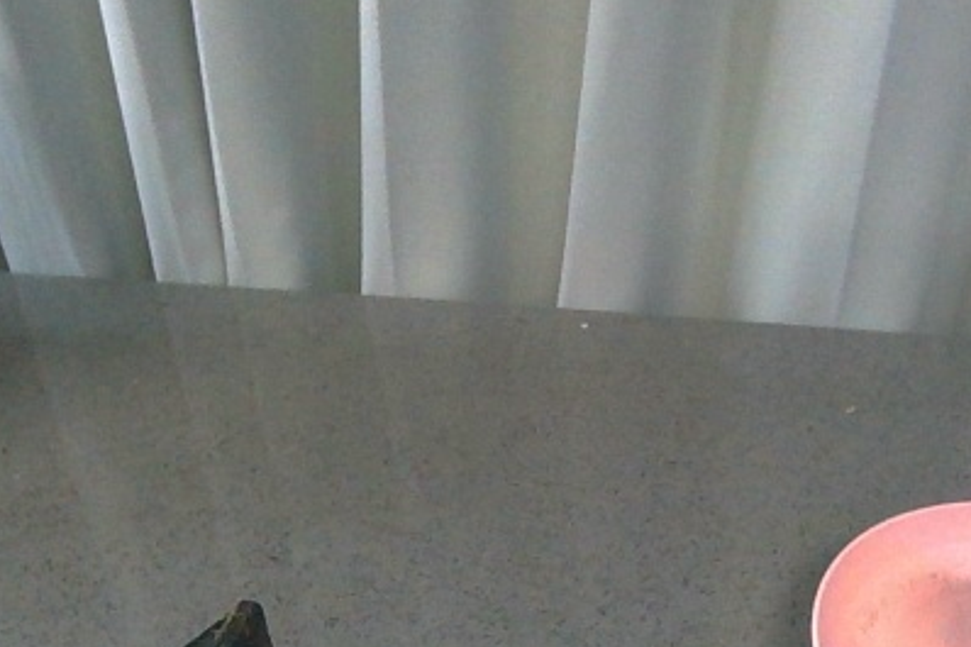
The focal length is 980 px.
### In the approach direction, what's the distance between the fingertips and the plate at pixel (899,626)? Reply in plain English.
The along-axis distance from the fingertips to the plate works out to 10.3 in.

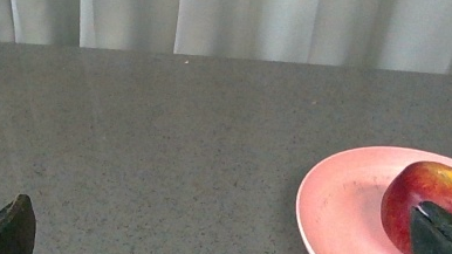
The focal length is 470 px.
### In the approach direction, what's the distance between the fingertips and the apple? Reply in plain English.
The along-axis distance from the fingertips to the apple works out to 8.4 in.

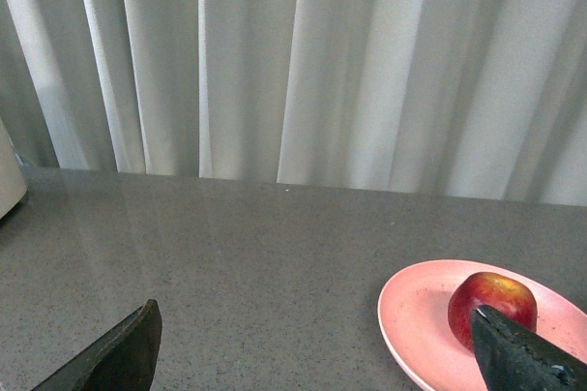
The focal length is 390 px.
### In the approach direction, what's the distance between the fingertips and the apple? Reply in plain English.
The along-axis distance from the fingertips to the apple works out to 8.2 in.

